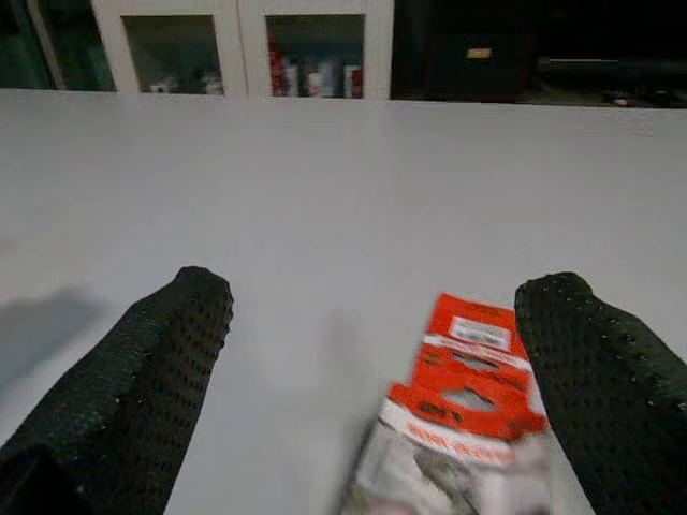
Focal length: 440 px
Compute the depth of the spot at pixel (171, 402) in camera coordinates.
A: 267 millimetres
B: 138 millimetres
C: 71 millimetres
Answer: C
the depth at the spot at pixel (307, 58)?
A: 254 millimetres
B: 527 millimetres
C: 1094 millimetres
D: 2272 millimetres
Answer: C
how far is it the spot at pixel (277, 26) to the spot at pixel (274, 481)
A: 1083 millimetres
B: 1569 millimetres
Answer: A
